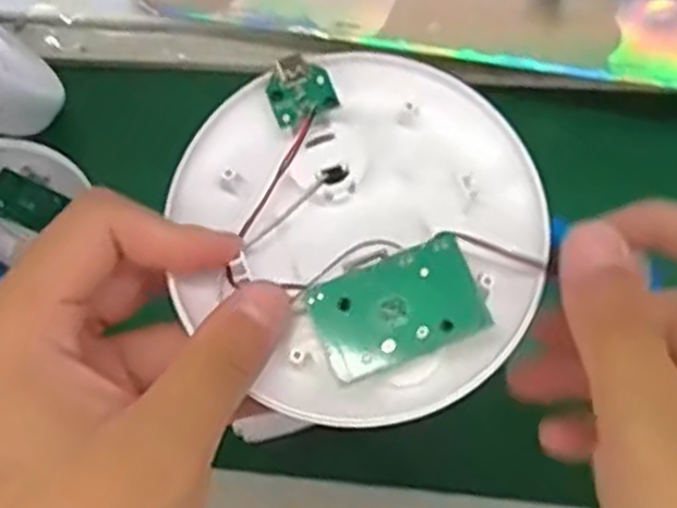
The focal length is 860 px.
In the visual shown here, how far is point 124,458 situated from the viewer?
0.21 m

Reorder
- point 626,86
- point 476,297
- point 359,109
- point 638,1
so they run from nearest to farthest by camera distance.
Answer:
point 476,297
point 359,109
point 626,86
point 638,1

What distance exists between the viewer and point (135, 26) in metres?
0.64

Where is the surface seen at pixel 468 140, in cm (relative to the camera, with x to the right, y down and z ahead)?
(3.9, -3.4, 26.0)

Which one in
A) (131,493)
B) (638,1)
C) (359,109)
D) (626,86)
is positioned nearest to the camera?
(131,493)

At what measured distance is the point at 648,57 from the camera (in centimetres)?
57.6

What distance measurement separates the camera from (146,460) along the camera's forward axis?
209 millimetres

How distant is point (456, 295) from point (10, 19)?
54.0 centimetres

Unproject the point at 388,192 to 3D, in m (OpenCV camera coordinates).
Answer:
(0.015, -0.019, 0.264)

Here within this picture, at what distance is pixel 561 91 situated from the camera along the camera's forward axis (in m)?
0.58

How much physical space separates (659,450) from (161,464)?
0.12 meters

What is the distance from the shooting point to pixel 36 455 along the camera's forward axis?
0.21 m

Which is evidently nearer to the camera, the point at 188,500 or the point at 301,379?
the point at 188,500

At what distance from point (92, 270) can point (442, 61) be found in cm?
41.7

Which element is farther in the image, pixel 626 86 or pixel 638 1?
pixel 638 1

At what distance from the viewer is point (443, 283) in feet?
0.78

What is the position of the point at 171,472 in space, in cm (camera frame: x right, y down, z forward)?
(-4.1, 5.3, 21.1)

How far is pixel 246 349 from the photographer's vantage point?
23.3 cm

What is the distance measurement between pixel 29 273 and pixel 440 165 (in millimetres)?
122

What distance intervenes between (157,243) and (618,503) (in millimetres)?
135

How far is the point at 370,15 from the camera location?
62.3 cm

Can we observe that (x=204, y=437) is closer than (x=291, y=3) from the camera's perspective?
Yes

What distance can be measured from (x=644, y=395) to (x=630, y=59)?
412 mm
